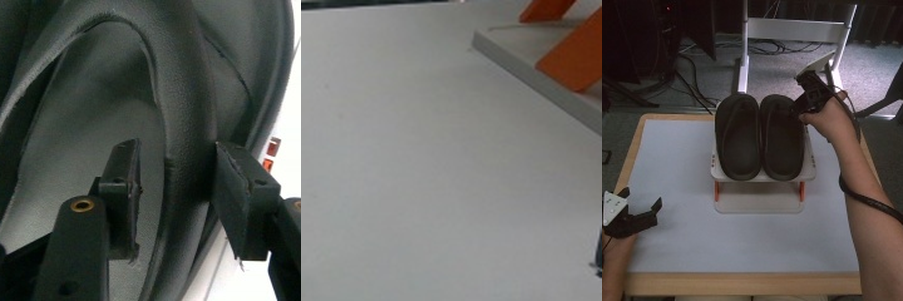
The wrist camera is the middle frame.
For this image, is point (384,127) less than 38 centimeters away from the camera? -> yes
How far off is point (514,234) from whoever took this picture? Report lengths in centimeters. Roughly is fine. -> roughly 20 centimeters
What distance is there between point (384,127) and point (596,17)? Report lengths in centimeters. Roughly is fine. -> roughly 13 centimeters
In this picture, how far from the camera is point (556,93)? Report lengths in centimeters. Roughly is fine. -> roughly 29 centimeters
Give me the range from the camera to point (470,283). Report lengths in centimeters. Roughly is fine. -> roughly 17 centimeters
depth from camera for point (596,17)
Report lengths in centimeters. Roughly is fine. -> roughly 27 centimeters
